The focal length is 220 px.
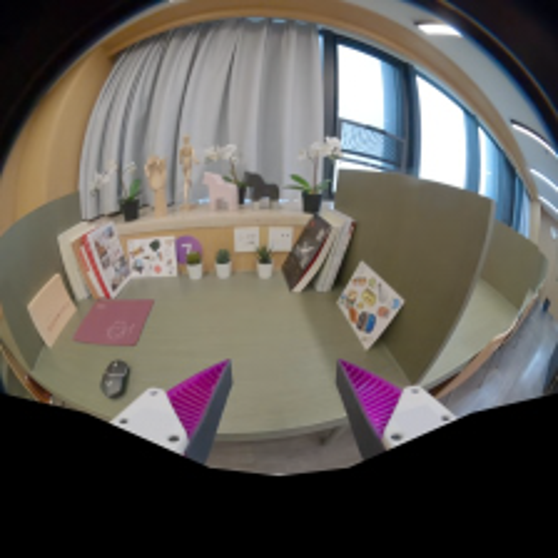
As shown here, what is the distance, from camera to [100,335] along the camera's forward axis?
0.439 meters

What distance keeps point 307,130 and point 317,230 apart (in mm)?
677

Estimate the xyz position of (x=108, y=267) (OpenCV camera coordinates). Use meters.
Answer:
(-0.598, -0.037, 0.584)

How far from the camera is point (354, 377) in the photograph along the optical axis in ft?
0.403

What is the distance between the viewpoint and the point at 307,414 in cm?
33.1

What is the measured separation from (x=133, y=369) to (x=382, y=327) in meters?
0.578

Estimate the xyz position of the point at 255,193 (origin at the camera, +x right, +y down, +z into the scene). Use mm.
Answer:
(-89, -317, 766)

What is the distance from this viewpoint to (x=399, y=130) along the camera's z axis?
44.26 inches

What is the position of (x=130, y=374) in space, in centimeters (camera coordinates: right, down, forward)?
(-32.8, 21.3, 35.9)

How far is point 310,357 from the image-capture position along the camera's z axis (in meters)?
0.460

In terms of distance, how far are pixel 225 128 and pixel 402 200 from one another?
0.971 m

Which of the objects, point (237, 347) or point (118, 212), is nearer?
point (237, 347)

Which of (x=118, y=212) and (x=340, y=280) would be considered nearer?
(x=340, y=280)

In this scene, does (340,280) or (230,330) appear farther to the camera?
(340,280)

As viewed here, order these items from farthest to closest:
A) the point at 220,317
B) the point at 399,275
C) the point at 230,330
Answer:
1. the point at 220,317
2. the point at 230,330
3. the point at 399,275

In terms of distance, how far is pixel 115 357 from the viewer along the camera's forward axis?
390 millimetres

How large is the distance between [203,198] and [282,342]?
87.4 cm

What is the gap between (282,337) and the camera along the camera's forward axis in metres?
0.515

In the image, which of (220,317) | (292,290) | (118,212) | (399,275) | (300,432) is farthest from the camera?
(118,212)

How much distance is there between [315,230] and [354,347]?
39.2 cm

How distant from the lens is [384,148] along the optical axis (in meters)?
1.183

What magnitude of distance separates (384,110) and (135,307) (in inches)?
73.21

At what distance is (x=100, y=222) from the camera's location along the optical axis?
2.535ft
